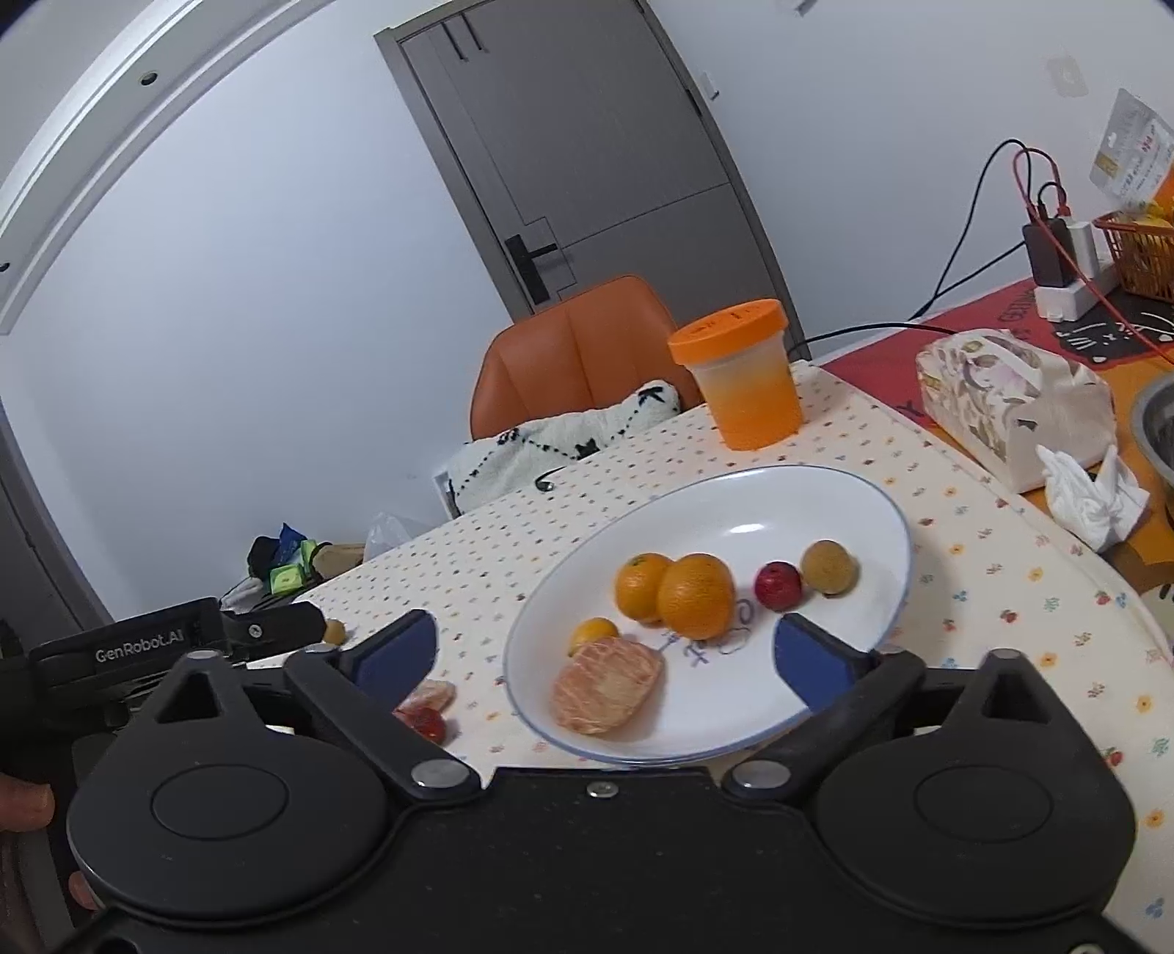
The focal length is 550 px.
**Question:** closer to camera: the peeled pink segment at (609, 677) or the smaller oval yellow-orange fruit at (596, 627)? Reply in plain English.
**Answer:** Comparing the peeled pink segment at (609, 677) and the smaller oval yellow-orange fruit at (596, 627), the smaller distance from the camera belongs to the peeled pink segment.

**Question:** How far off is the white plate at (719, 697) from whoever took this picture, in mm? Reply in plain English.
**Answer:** The distance from the camera to the white plate at (719, 697) is 228 millimetres.

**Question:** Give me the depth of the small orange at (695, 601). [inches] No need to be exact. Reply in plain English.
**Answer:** The distance between the lens and the small orange at (695, 601) is 10 inches.

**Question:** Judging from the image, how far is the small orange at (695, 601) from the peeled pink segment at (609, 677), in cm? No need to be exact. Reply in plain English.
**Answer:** The actual distance between the small orange at (695, 601) and the peeled pink segment at (609, 677) is close to 5 centimetres.

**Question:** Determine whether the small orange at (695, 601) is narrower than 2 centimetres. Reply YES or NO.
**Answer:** NO

